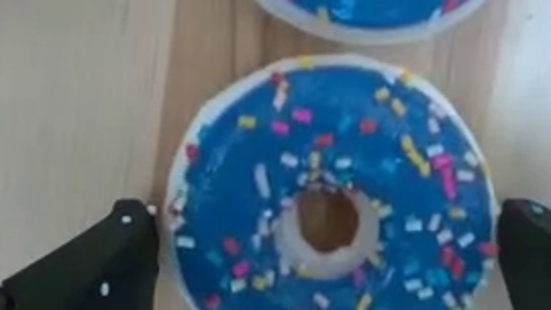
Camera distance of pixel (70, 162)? Approx. 4.3 in.
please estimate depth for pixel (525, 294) Approx. 3.9 in.
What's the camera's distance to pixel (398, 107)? Approx. 3.6 in.
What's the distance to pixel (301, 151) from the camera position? Approx. 3.6 in.
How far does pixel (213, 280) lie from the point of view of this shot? Approx. 3.7 in.
